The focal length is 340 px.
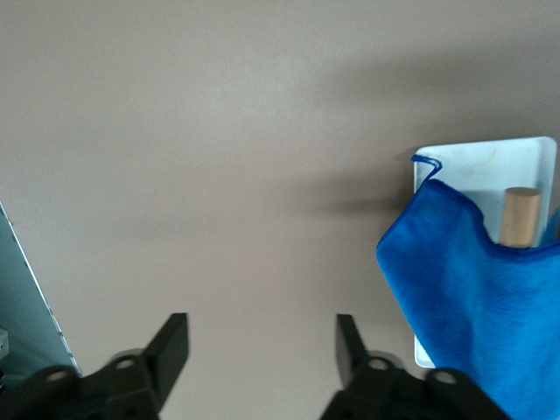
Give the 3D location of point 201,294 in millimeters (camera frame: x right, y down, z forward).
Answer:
(-99, 99, 415)

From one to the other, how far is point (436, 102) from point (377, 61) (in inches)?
2.40

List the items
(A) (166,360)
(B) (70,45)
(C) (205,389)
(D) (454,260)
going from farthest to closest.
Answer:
(C) (205,389)
(B) (70,45)
(D) (454,260)
(A) (166,360)

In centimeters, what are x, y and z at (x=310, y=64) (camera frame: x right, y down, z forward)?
(2.4, -13.2, 29.9)

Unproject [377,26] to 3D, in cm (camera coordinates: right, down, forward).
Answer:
(7.8, -15.4, 27.7)

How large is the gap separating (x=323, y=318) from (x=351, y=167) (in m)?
0.178

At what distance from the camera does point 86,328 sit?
1.590 ft

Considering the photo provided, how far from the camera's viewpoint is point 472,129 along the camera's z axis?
287 millimetres

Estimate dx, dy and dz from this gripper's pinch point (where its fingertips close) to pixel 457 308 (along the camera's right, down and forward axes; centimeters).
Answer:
(13.2, 0.4, 7.0)

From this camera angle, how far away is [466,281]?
8.88 inches

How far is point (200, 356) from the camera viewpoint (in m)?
0.452

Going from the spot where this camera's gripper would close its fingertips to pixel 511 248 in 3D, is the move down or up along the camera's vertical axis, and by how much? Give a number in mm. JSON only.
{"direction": "up", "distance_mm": 44}

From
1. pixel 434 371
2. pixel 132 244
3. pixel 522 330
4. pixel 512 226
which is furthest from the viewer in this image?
pixel 132 244

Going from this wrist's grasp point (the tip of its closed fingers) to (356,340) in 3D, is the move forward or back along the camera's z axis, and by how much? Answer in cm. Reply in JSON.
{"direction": "back", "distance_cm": 3.3}

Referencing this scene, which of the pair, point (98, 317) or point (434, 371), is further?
point (98, 317)

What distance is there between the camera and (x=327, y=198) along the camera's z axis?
338 mm

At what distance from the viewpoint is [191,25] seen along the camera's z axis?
1.017 ft

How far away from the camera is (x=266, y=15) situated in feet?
0.961

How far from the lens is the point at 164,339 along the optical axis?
132 millimetres

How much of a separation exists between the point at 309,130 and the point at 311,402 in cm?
34.2

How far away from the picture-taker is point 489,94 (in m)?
0.276

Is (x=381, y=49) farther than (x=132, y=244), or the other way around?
(x=132, y=244)

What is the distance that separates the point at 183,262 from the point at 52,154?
7.86 inches

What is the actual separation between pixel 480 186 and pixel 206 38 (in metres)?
0.281

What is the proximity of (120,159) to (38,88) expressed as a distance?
0.116 meters

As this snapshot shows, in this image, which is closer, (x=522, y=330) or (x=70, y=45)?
(x=522, y=330)

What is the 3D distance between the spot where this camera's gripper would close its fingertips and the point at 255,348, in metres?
0.284
